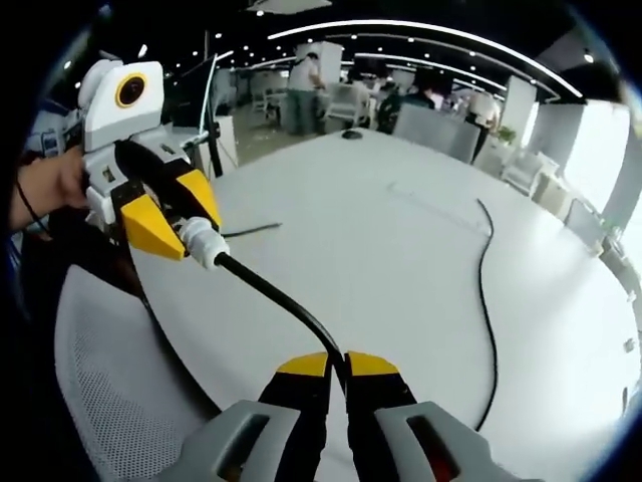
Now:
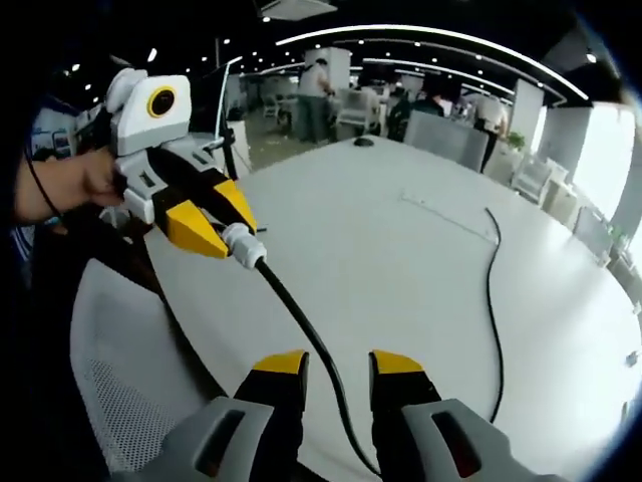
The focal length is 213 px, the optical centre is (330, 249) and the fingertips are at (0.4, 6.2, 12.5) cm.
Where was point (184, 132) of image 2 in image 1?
[155, 122]
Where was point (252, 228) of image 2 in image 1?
[215, 222]
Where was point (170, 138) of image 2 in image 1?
[139, 129]
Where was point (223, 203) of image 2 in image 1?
[186, 196]
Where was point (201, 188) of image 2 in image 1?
[165, 181]
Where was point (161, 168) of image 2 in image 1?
[124, 161]
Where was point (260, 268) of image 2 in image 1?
[227, 265]
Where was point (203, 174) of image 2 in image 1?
[167, 165]
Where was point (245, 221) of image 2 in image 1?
[207, 215]
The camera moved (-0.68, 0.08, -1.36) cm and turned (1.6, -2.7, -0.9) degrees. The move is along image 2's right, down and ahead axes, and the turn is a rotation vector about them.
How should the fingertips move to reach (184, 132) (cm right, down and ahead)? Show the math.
Match in image 1: (155, 122)
Lens distortion: too large to triangulate
Depth by eye: about 14.5 cm
Right of the camera: about -14.2 cm
Down from the camera: about -11.4 cm
From the fingertips = (right, down, depth) - fingertips = (-14.2, -11.4, 14.5) - (0.4, 6.2, 12.5) = (-14.6, -17.6, 2.0) cm
Between the fingers? no
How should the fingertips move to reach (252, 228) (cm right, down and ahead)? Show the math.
Match in image 1: (215, 222)
Lens distortion: too large to triangulate
Depth by eye: about 14.1 cm
Right of the camera: about -5.5 cm
Down from the camera: about -1.5 cm
From the fingertips = (right, down, depth) - fingertips = (-5.5, -1.5, 14.1) - (0.4, 6.2, 12.5) = (-5.9, -7.7, 1.6) cm
Between the fingers? no
